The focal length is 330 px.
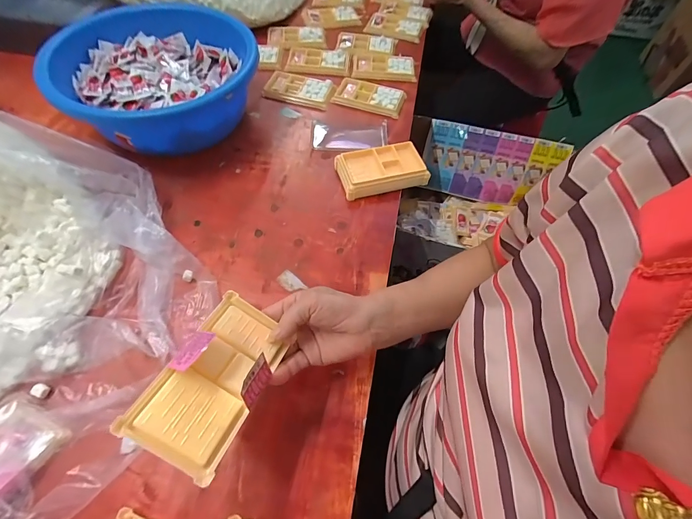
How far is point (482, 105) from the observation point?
987 millimetres

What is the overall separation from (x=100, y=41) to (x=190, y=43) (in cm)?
14.6

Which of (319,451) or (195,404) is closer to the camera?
(195,404)

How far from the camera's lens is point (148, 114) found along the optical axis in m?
0.465

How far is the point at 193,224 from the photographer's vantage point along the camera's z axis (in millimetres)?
503

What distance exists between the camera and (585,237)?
0.707 feet

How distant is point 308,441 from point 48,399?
0.293 metres

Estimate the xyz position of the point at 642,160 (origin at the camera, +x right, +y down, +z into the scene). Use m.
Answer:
(0.171, -0.057, 0.193)

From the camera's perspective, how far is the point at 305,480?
1.121 feet

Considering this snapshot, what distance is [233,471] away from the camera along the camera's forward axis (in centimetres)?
34.6

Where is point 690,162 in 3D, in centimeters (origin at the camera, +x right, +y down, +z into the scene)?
(18.0, -5.1, 17.4)

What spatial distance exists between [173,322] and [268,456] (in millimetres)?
202

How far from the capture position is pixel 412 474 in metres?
0.351

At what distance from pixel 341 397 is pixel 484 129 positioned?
73.5 cm

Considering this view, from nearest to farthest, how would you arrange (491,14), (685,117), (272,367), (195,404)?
1. (685,117)
2. (195,404)
3. (272,367)
4. (491,14)

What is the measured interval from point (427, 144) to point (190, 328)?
0.706 meters

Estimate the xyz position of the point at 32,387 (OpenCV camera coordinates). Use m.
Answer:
(-0.347, 0.142, 0.369)

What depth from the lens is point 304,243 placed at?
1.624 ft

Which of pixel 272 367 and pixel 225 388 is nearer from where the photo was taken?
pixel 225 388

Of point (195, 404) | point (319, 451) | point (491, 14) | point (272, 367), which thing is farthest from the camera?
point (491, 14)

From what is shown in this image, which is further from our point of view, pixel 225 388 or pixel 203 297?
pixel 203 297

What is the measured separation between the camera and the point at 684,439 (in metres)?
0.152

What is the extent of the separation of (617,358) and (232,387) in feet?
0.887
